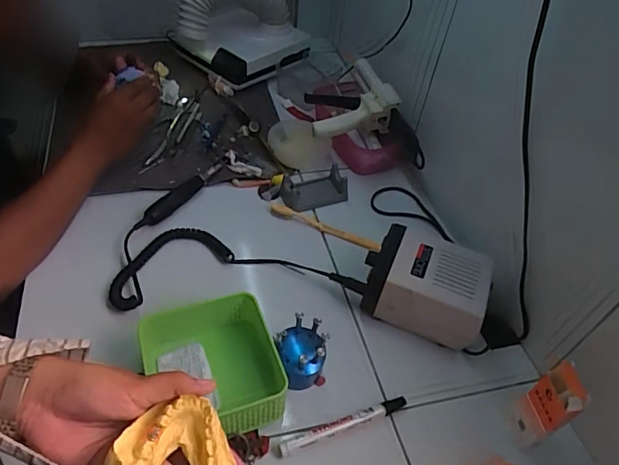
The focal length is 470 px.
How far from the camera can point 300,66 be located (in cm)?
94.6

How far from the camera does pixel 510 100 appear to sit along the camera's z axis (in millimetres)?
669

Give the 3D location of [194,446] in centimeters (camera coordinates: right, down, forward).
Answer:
(-7.7, 14.3, 31.2)

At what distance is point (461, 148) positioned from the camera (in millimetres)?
758

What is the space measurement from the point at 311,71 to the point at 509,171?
16.62 inches

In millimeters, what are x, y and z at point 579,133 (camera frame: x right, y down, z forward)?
(289, -106, 522)

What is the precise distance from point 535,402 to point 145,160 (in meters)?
0.63

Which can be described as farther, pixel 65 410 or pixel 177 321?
pixel 177 321

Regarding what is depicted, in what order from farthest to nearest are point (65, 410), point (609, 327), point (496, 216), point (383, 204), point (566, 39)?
point (496, 216) > point (383, 204) > point (609, 327) > point (566, 39) > point (65, 410)

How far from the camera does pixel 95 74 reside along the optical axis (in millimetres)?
774

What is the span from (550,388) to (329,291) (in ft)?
0.87

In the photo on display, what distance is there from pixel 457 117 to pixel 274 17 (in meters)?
0.43

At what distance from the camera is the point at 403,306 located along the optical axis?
0.56 m

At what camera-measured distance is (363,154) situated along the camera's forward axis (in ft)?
2.42

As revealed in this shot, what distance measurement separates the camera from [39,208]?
592 millimetres

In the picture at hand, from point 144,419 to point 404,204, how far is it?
51.9 centimetres

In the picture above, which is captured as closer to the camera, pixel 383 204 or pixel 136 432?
pixel 136 432

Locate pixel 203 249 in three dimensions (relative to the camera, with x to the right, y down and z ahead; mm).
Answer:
(-147, 24, 641)

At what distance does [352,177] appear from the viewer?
2.519 feet

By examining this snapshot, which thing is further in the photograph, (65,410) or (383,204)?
(383,204)

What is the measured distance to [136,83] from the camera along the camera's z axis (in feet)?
2.21

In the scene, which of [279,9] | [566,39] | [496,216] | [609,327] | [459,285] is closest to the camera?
[566,39]

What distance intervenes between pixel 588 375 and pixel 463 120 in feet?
1.26
